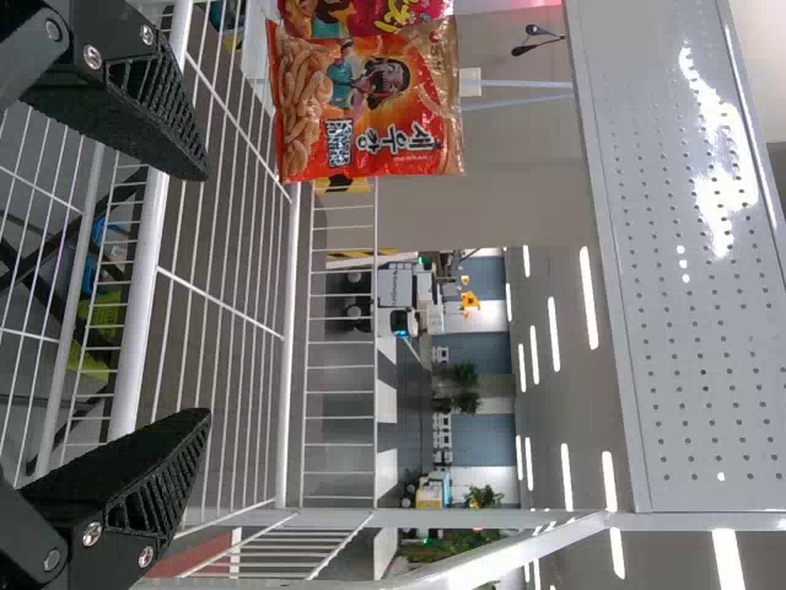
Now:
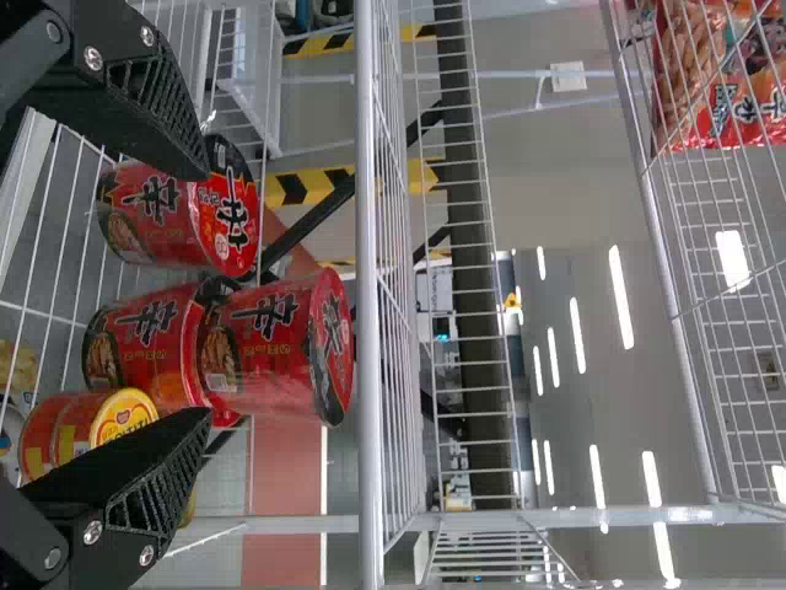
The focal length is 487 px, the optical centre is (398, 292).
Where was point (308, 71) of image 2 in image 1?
hidden
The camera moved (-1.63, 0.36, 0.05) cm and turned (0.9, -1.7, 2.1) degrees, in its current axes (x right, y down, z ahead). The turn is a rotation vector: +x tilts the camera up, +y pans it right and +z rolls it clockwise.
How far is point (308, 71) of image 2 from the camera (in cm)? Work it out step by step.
Match in image 1: hidden, so can't triangulate
Depth ≈ 192.4 cm
